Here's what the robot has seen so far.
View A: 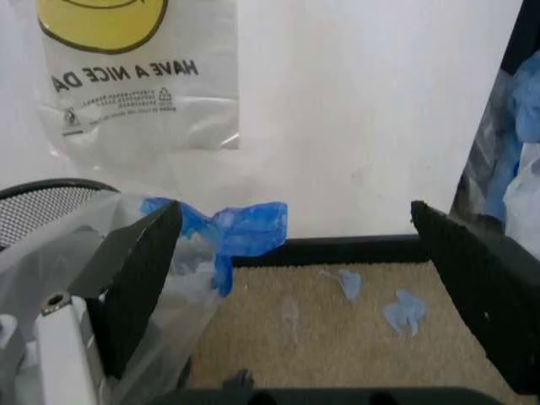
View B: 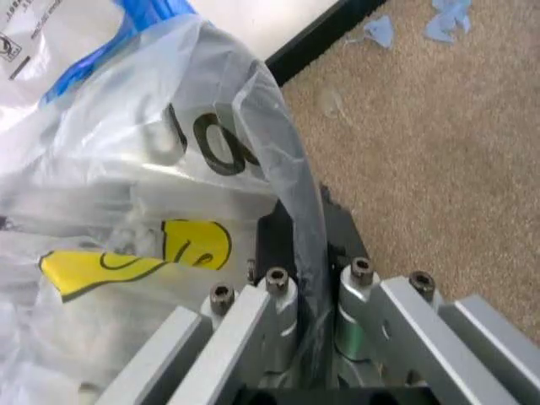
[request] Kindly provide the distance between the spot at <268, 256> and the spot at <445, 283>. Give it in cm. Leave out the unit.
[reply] 29.9
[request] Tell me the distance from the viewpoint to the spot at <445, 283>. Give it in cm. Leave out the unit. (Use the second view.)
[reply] 31.2
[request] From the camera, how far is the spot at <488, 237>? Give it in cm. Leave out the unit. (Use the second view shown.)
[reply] 31.1
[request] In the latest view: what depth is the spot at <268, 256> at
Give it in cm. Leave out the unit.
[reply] 10.2
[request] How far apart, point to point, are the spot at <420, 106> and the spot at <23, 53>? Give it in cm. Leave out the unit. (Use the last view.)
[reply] 48.0
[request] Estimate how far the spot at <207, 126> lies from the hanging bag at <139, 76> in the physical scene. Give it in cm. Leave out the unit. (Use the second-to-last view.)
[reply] 10.4
